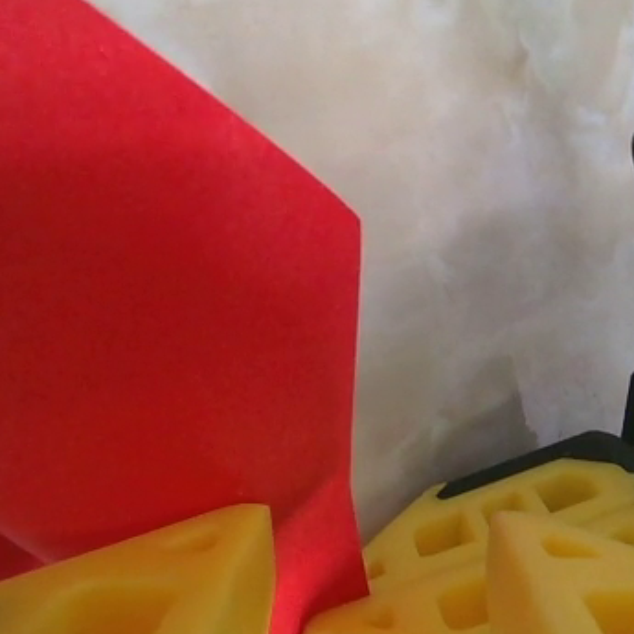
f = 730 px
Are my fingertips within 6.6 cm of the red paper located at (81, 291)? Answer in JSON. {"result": true}
